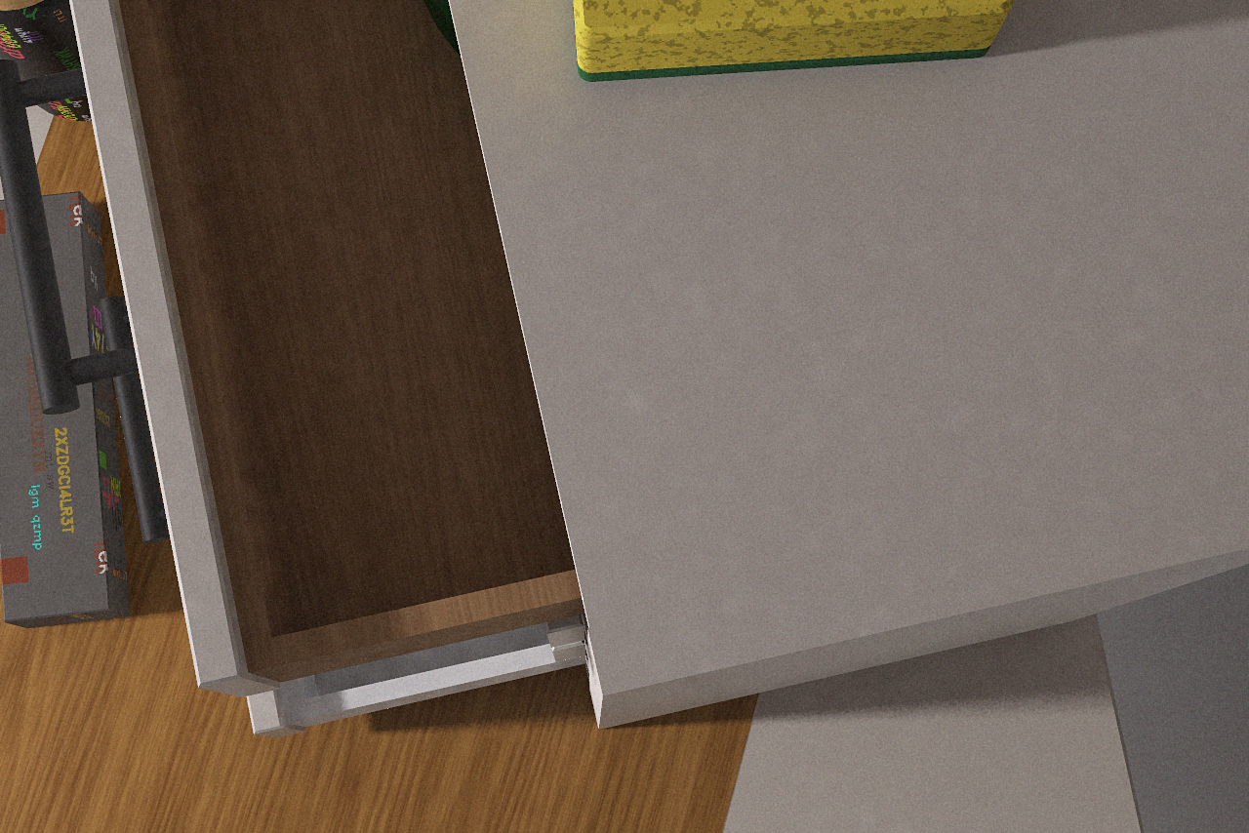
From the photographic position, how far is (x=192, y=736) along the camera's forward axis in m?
0.876

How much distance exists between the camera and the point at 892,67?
54.2 cm

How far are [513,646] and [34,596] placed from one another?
0.678 ft

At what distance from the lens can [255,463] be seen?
23.16 inches

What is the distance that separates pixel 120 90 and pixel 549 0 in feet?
0.409

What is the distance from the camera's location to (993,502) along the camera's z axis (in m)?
0.521

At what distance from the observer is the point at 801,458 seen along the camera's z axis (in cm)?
52.2

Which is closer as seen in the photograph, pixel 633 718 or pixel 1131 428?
pixel 1131 428

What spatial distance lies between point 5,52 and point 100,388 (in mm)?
151

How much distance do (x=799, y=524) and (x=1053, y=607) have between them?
15.0 cm

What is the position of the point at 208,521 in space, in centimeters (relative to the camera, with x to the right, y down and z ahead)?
(-11.3, 2.9, 53.7)

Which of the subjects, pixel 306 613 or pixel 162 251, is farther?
pixel 306 613

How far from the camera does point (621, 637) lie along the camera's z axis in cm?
51.2

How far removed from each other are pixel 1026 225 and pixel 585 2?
133 mm

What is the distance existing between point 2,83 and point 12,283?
0.301 metres

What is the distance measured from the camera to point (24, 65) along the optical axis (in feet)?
2.788

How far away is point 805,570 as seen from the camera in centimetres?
51.7

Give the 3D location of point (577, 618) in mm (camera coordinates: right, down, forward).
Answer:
(-15, 64, 622)

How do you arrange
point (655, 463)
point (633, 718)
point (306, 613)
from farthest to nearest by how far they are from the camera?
1. point (633, 718)
2. point (306, 613)
3. point (655, 463)

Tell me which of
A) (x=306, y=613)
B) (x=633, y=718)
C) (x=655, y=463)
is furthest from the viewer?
(x=633, y=718)

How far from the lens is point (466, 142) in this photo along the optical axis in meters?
0.626

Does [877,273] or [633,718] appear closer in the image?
[877,273]

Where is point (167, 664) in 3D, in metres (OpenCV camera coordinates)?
(-0.204, 0.111, 0.881)
